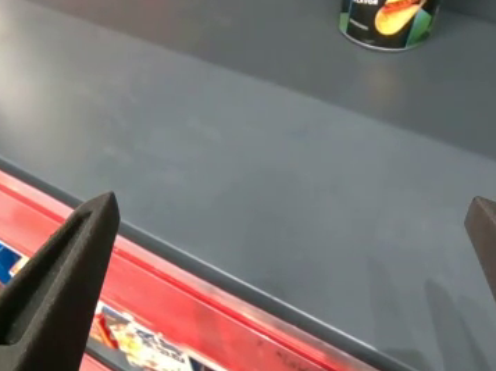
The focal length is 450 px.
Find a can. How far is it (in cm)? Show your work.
Location: (391, 0)
Edges: (341, 11), (436, 11)
Span in the image = 436 - 341 = 95 px
Real span: about 6.5 cm
Depth = focal length * real span / span in the image = 450 * 6.5 / 95 = 30.8 cm
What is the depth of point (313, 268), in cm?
20.3
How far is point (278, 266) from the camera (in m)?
0.203
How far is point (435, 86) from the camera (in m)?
0.286
